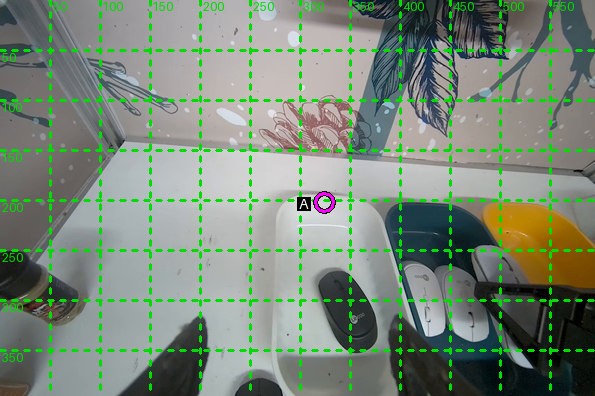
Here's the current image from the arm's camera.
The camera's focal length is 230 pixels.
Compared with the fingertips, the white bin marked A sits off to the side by 2 inches right.
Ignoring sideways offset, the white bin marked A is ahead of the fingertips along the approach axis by 10 inches.
